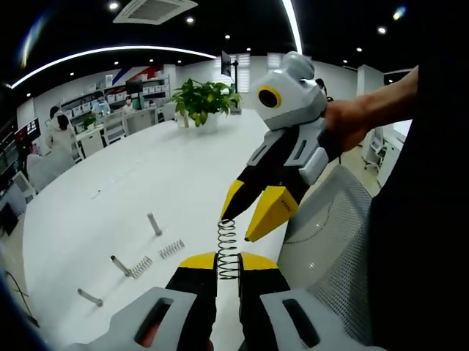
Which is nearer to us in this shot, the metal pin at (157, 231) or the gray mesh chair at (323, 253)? That's the gray mesh chair.
